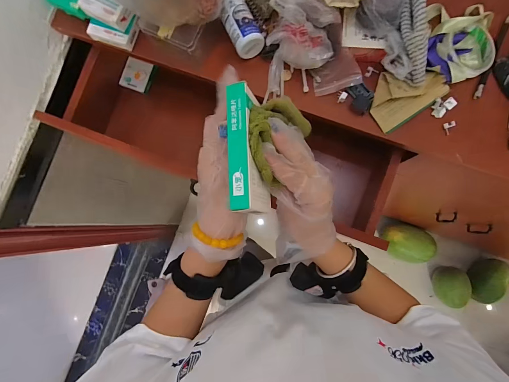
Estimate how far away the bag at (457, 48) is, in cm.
44.1
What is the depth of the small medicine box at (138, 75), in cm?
62.3
